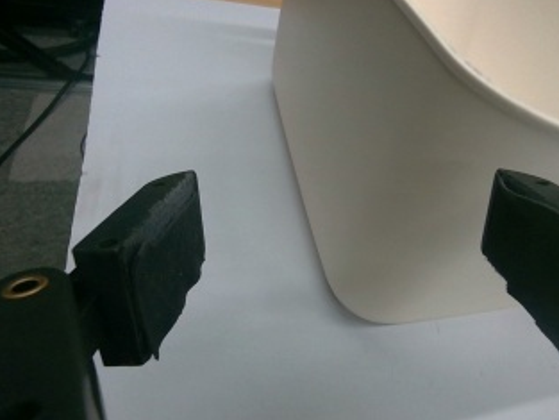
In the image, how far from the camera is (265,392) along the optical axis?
182 millimetres

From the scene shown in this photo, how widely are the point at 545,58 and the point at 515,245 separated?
0.245 m

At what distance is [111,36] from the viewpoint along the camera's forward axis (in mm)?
337

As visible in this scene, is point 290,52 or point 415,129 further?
point 290,52

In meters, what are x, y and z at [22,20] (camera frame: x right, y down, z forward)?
(-0.823, -0.610, 1.328)

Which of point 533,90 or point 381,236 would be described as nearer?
point 381,236

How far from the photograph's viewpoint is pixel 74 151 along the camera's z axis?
43.63 inches

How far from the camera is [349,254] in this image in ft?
0.619

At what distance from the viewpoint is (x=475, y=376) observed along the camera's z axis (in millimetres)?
202

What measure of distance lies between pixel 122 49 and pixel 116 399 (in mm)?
270

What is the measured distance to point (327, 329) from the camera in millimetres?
206

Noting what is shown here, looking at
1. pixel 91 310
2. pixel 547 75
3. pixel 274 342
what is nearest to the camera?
pixel 91 310

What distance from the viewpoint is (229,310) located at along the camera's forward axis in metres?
0.204

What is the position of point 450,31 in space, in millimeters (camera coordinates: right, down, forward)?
(151, -158, 327)

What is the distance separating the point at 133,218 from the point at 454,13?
34.2 cm

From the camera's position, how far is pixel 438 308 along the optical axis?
202mm

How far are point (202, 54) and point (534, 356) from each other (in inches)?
13.31

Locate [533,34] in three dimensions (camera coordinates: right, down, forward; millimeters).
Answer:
(185, -128, 263)

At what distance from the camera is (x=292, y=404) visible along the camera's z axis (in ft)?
0.589

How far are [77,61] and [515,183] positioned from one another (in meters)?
1.509

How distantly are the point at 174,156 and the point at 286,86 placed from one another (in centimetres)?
9.5

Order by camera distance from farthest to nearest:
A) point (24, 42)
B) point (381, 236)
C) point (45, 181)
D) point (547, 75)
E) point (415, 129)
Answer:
point (24, 42) → point (45, 181) → point (547, 75) → point (381, 236) → point (415, 129)

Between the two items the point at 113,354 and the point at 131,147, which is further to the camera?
the point at 131,147
